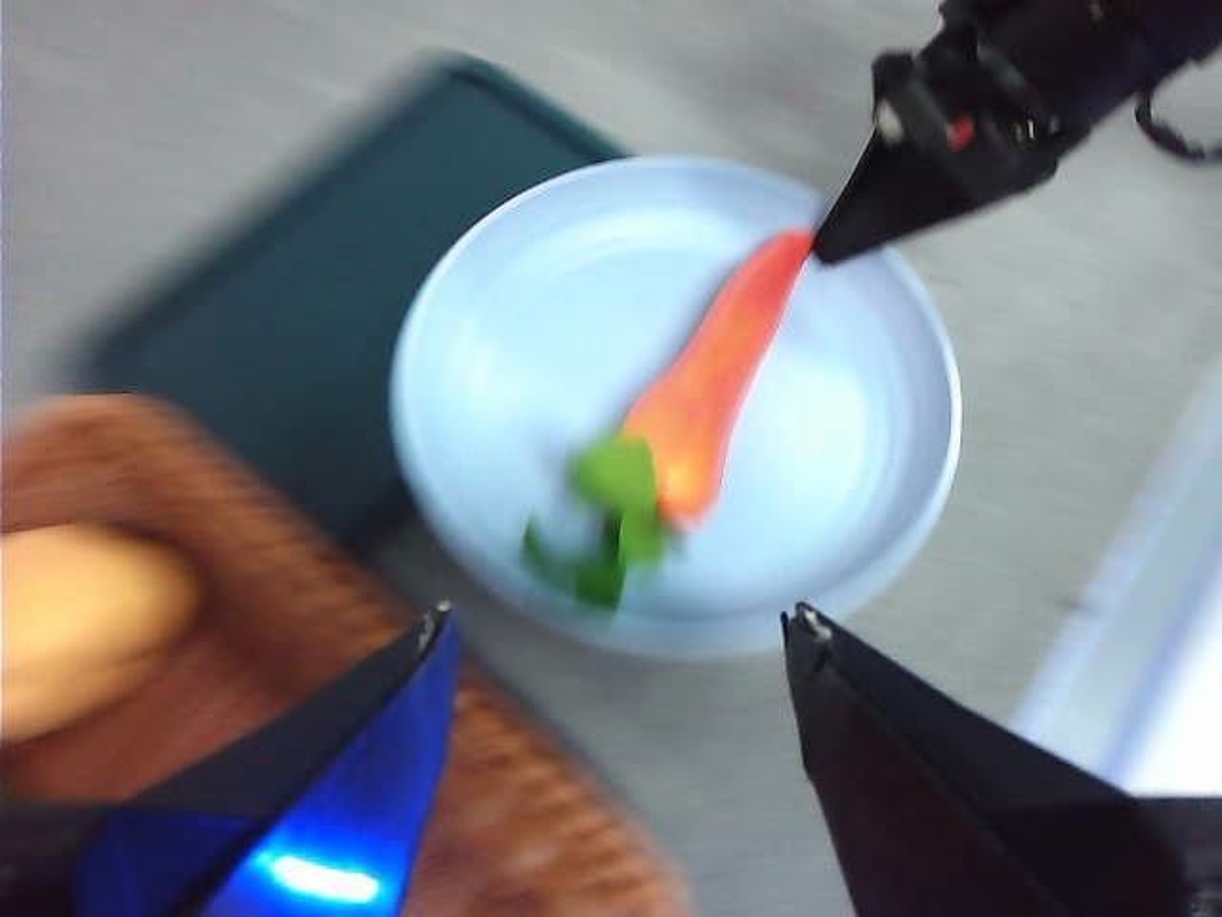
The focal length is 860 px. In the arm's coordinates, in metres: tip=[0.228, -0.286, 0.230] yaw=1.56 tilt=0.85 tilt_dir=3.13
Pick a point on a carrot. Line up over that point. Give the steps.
Carrot: pixel (716, 373)
Spot straight below the gripper: (635, 827)
Error right in the picture ≈ 0.034 m
Error up in the picture ≈ 0.156 m
Picture right, in the arm's axes = (cos(yaw), sin(yaw)) = (cos(1.56), sin(1.56)) = (0.011, 1.000)
Picture up, in the arm's axes = (-sin(yaw), cos(yaw)) = (-1.000, 0.011)
Move = error right × picture right + error up × picture up = 0.034 × (0.011, 1.000) + 0.156 × (-1.000, 0.011) = (-0.156, 0.036) m
Target = tip + move = (0.228, -0.286) + (-0.156, 0.036) = (0.072, -0.250) m
Distance to move = √((-0.156)² + 0.036²) = 0.160 m
Lined up to begin with (within 0.02 m)? 0.160 ≥ 0.02, so no
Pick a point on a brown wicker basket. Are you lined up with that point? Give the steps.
Brown wicker basket: pixel (289, 575)
Spot straight below the gripper: (635, 827)
Error right in the picture ≈ -0.116 m
Error up in the picture ≈ 0.074 m
Picture right, in the arm's axes = (cos(yaw), sin(yaw)) = (cos(1.56), sin(1.56)) = (0.011, 1.000)
Picture up, in the arm's axes = (-sin(yaw), cos(yaw)) = (-1.000, 0.011)
Move = error right × picture right + error up × picture up = -0.116 × (0.011, 1.000) + 0.074 × (-1.000, 0.011) = (-0.075, -0.115) m
Target = tip + move = (0.228, -0.286) + (-0.075, -0.115) = (0.153, -0.401) m
Distance to move = √((-0.075)² + (-0.115)²) = 0.137 m
Lined up (within 0.02 m)? 0.137 ≥ 0.02, so no
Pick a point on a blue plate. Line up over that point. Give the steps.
Blue plate: pixel (556, 287)
Spot straight below the gripper: (635, 827)
Error right in the picture ≈ -0.031 m
Error up in the picture ≈ 0.212 m
Picture right, in the arm's axes = (cos(yaw), sin(yaw)) = (cos(1.56), sin(1.56)) = (0.011, 1.000)
Picture up, in the arm's axes = (-sin(yaw), cos(yaw)) = (-1.000, 0.011)
Move = error right × picture right + error up × picture up = -0.031 × (0.011, 1.000) + 0.212 × (-1.000, 0.011) = (-0.212, -0.029) m
Target = tip + move = (0.228, -0.286) + (-0.212, -0.029) = (0.016, -0.315) m
Distance to move = √((-0.212)² + (-0.029)²) = 0.214 m
Lined up to begin with (within 0.02 m)? 0.214 ≥ 0.02, so no
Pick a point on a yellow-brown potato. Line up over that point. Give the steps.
Yellow-brown potato: pixel (86, 602)
Spot straight below the gripper: (635, 827)
Error right in the picture ≈ -0.178 m
Error up in the picture ≈ 0.063 m
Picture right, in the arm's axes = (cos(yaw), sin(yaw)) = (cos(1.56), sin(1.56)) = (0.011, 1.000)
Picture up, in the arm's axes = (-sin(yaw), cos(yaw)) = (-1.000, 0.011)
Move = error right × picture right + error up × picture up = -0.178 × (0.011, 1.000) + 0.063 × (-1.000, 0.011) = (-0.065, -0.177) m
Target = tip + move = (0.228, -0.286) + (-0.065, -0.177) = (0.163, -0.463) m
Distance to move = √((-0.065)² + (-0.177)²) = 0.189 m
Lined up to begin with (within 0.02 m)? 0.189 ≥ 0.02, so no
